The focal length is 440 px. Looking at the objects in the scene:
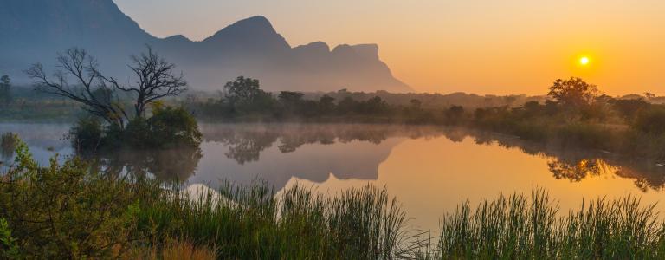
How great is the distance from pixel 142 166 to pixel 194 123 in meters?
8.42

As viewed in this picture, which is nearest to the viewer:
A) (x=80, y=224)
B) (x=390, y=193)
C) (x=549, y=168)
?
(x=80, y=224)

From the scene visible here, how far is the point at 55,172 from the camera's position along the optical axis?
12.8 feet

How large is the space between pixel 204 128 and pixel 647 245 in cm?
4766

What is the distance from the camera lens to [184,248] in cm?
557

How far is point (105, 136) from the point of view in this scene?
27172mm

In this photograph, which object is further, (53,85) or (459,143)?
(459,143)

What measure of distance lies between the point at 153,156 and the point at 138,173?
21.6 feet

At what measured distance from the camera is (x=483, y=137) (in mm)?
42438

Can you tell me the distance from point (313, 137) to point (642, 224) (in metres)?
34.7

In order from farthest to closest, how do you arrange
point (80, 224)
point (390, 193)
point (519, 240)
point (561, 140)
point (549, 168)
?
1. point (561, 140)
2. point (549, 168)
3. point (390, 193)
4. point (519, 240)
5. point (80, 224)

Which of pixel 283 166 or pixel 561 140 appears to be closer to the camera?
pixel 283 166

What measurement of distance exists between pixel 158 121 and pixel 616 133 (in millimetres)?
30634

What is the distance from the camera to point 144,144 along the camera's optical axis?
91.8 feet

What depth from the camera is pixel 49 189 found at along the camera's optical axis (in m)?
3.95

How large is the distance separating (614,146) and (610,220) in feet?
81.1

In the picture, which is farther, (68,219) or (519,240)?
(519,240)

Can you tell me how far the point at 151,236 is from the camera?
8.02 m

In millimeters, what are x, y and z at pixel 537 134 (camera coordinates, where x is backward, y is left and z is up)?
(-37750, -17469, -406)

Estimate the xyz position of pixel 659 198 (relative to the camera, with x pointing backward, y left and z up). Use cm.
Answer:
(-1603, -1184, -249)

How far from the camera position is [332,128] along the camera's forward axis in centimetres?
5259

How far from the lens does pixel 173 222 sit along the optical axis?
23.5ft

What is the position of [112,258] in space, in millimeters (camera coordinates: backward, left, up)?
(-3857, 1921, -1121)
